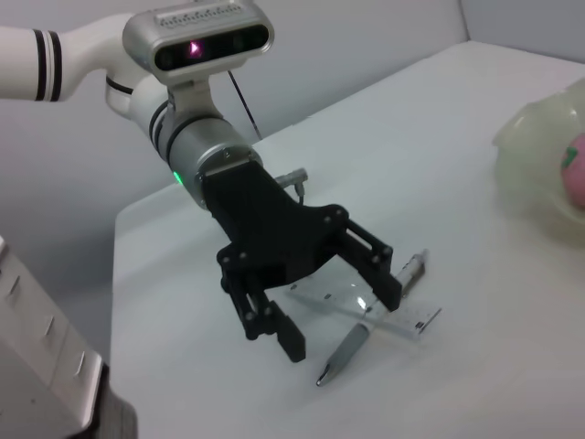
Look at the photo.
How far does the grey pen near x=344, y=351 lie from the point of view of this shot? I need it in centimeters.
around 39 cm
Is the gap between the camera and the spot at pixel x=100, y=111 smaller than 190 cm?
yes
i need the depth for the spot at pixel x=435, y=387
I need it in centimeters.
around 35 cm
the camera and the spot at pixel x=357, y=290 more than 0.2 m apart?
yes
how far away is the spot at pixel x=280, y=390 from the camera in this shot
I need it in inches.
around 16 in
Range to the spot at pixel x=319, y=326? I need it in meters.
around 0.44 m
